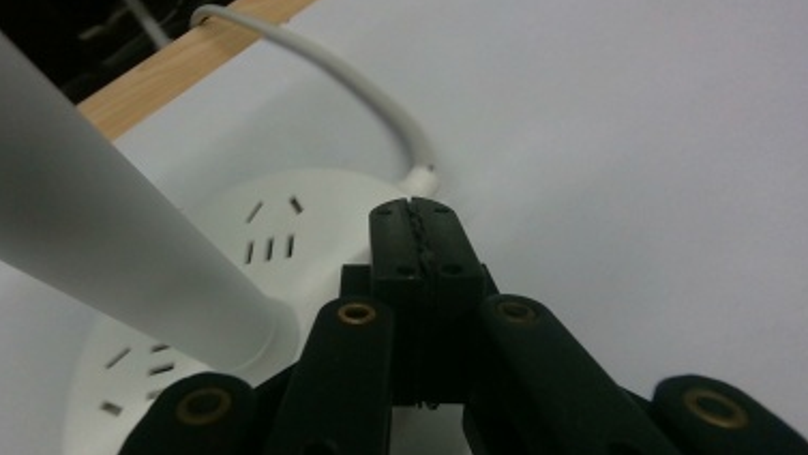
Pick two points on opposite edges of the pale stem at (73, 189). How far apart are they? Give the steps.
Real size ≈ 2.1 cm
Endpoints: (5, 261), (114, 148)
Size in pixels = √((114 − 5)² + (261 − 148)²) = 157 px
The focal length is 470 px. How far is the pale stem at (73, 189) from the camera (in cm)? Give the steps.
Distance = focal length × real size ÷ size in pixels = 470 × 2.1 ÷ 157 = 6.3 cm
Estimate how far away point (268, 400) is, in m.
0.064
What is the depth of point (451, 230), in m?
0.095
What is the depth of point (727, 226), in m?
0.132
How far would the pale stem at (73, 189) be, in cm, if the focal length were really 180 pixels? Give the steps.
Distance = focal length × real size ÷ size in pixels = 180 × 2.1 ÷ 157 = 2.4 cm
